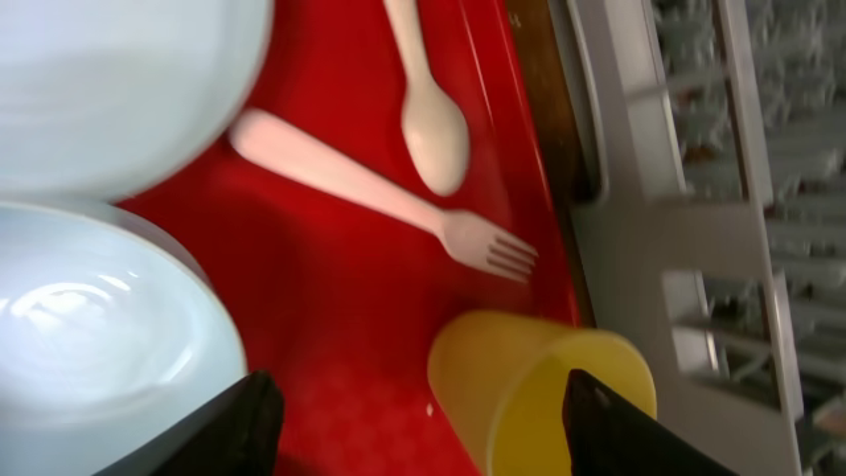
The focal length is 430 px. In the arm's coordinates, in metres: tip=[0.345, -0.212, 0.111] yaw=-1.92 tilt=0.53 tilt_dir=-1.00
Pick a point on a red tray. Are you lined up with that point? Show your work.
Red tray: at (341, 286)
Where the gripper would land: (339, 300)
Offset right in the picture ≈ 0.001 m
Offset up in the picture ≈ 0.007 m
Picture right, in the arm's axes = (cos(yaw), sin(yaw)) = (cos(-1.92), sin(-1.92)) = (-0.342, -0.940)
Picture up, in the arm's axes = (-sin(yaw), cos(yaw)) = (0.940, -0.342)
Move = offset right × picture right + offset up × picture up = 0.001 × (-0.342, -0.940) + 0.007 × (0.940, -0.342) = (0.006, -0.003) m
Goal = tip + move = (0.345, -0.212) + (0.006, -0.003) = (0.351, -0.215) m
Length of the move = √(0.006² + (-0.003)²) = 0.007 m
Lined up (within 0.02 m)? 0.007 < 0.02, so yes
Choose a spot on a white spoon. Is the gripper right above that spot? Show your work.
White spoon: at (436, 132)
Where the gripper would land: (339, 300)
Offset right in the picture ≈ 0.045 m
Offset up in the picture ≈ 0.081 m
Picture right, in the arm's axes = (cos(yaw), sin(yaw)) = (cos(-1.92), sin(-1.92)) = (-0.342, -0.940)
Picture up, in the arm's axes = (-sin(yaw), cos(yaw)) = (0.940, -0.342)
Move = offset right × picture right + offset up × picture up = 0.045 × (-0.342, -0.940) + 0.081 × (0.940, -0.342) = (0.061, -0.070) m
Goal = tip + move = (0.345, -0.212) + (0.061, -0.070) = (0.406, -0.282) m
Length of the move = √(0.061² + (-0.070)²) = 0.093 m
Lined up (within 0.02 m)? 0.093 ≥ 0.02, so no
